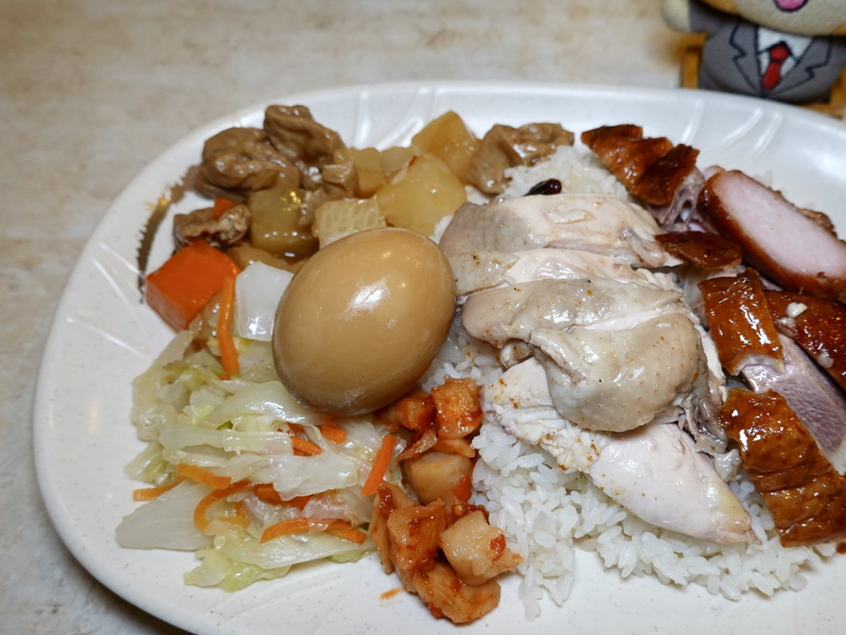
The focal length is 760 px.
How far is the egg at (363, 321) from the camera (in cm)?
20.2
